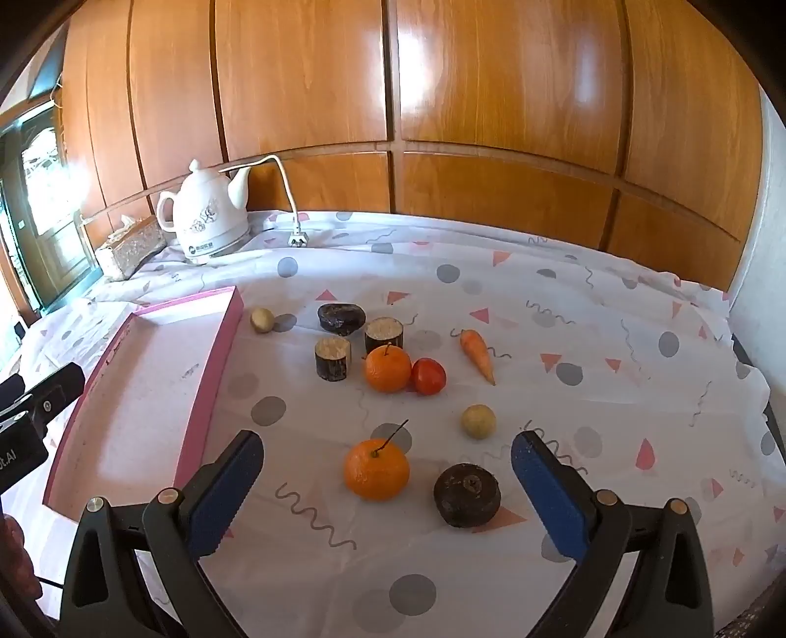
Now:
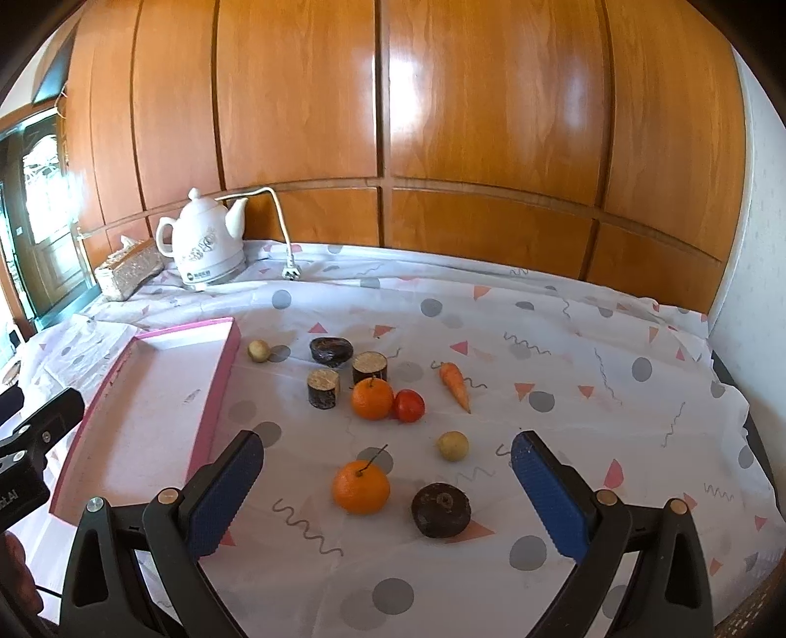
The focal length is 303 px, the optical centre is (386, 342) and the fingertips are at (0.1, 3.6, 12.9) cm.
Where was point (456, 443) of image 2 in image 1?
[483, 418]
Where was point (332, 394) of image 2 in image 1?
[342, 364]
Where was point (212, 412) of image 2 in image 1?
[210, 388]
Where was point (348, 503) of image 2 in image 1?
[361, 488]
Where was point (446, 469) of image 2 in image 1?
[471, 448]
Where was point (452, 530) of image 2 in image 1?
[480, 518]
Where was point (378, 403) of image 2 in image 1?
[394, 373]
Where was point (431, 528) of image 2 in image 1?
[457, 517]
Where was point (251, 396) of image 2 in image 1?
[253, 369]
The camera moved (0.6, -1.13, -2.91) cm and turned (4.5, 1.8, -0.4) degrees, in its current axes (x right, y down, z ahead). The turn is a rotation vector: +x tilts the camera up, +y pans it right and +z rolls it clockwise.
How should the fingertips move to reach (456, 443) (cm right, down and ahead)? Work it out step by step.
Match in image 1: (483, 418)
Lens distortion: small
Corrected for the turn = (483, 418) rotated by (-4.5, -1.8, 0.4) degrees = (474, 444)
Disparity in x = 474 − 456 = 18 px
Pixels from centre = 474 − 386 = 88 px
Depth = (focal length × move right − pixels from centre × move ahead) ÷ disparity = (303 × 0.6 − 88 × (-2.91)) ÷ 18 = (181.8 − (-256.08)) ÷ 18 = 437.88 ÷ 18 = 24.3 cm
Right of the camera ≈ 6.1 cm
Down from the camera ≈ 8.6 cm
From the fingertips = (right, down, depth) − fingertips = (6.1, 8.6, 24.3) − (0.1, 3.6, 12.9) = (6.0, 5.0, 11.4) cm
Between the fingers? no
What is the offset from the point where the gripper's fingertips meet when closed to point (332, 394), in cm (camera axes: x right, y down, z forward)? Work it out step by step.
Match in image 1: (342, 364)
Lens distortion: small
Corrected for the turn = (342, 364) rotated by (-4.5, -1.8, 0.4) degrees = (332, 388)
Disparity in y = 388 − 394 = -6 px, too small to triangulate
Estimated depth ≈ 28.1 cm
Right of the camera = (x − centre x) × depth ÷ focal length = (332 − 386) × 28.1 ÷ 303 = -5.0 cm
Down from the camera = (y − centre y) × depth ÷ focal length = (394 − 342) × 28.1 ÷ 303 = 4.8 cm
From the fingertips = (right, down, depth) − fingertips = (-5.0, 4.8, 28.1) − (0.1, 3.6, 12.9) = (-5.1, 1.2, 15.2) cm
Between the fingers? no
